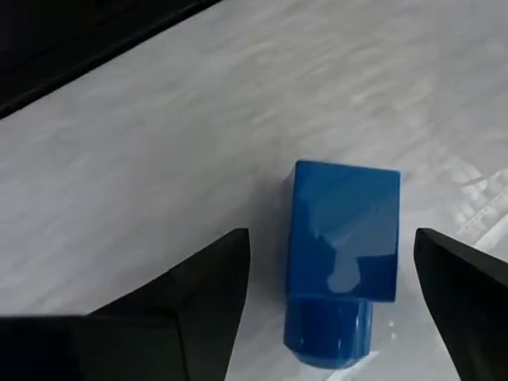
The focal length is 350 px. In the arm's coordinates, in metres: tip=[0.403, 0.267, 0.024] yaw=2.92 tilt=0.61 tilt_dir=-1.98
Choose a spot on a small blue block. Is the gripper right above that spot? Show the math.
Small blue block: pixel (342, 238)
Where the gripper would land: (331, 247)
Offset right in the picture: about 0.000 m
Offset up in the picture: about 0.002 m
Picture right, in the arm's axes = (cos(yaw), sin(yaw)) = (cos(2.92), sin(2.92)) = (-0.976, 0.220)
Picture up, in the arm's axes = (-sin(yaw), cos(yaw)) = (-0.220, -0.976)
Move = offset right * picture right + offset up * picture up = 0.000 * (-0.976, 0.220) + 0.002 * (-0.220, -0.976) = (0.000, -0.002) m
Goal = tip + move = (0.403, 0.267) + (0.000, -0.002) = (0.403, 0.265) m
Distance to move = sqrt(0.000^2 + (-0.002)^2) = 0.002 m
Lined up (within 0.02 m)? 0.002 < 0.02, so yes
